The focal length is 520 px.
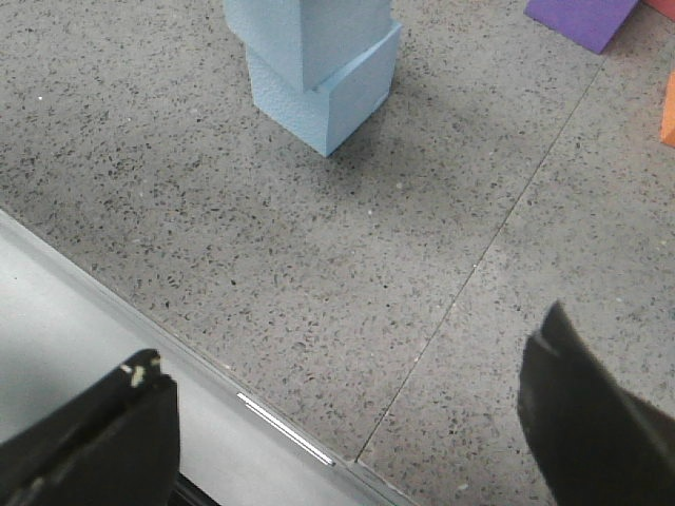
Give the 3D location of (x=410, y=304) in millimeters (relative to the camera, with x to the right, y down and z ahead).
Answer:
(41, 34, 275)

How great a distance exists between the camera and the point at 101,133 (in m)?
0.31

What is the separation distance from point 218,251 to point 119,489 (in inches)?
7.70

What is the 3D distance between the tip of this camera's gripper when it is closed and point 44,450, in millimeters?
61

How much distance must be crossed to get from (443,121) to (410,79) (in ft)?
0.12

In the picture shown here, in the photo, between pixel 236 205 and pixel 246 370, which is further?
pixel 236 205

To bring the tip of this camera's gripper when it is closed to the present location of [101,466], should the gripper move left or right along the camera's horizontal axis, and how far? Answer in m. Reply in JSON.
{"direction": "left", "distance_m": 0.041}

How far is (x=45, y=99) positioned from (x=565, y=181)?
316mm

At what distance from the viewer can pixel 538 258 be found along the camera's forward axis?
0.29 m

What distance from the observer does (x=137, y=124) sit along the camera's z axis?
312mm

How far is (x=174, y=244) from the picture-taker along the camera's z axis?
28.2 cm

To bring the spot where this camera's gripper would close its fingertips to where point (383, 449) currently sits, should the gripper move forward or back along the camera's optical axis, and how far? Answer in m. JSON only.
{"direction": "forward", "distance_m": 0.128}

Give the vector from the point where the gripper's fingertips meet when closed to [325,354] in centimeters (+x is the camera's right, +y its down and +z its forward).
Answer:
(-0.7, 2.5, 14.5)

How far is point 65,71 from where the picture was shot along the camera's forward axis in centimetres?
32.6

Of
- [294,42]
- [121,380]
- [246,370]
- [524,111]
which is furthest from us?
[524,111]

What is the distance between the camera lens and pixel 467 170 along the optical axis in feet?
1.02

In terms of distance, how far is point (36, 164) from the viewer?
0.976 ft

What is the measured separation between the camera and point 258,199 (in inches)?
11.66

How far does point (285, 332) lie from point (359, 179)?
10.0 cm

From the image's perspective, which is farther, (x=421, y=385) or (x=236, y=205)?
(x=236, y=205)

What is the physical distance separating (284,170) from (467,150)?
11.3 cm

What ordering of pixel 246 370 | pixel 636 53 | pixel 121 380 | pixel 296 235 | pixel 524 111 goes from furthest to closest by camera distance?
1. pixel 636 53
2. pixel 524 111
3. pixel 296 235
4. pixel 246 370
5. pixel 121 380

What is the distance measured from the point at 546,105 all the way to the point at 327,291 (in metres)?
0.19

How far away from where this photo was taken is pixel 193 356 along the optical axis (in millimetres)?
263

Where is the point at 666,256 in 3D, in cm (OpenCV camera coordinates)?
(18.7, 0.9, 29.5)

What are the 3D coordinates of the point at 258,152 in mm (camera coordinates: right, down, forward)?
(-45, -53, 309)

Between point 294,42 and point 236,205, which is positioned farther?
point 236,205
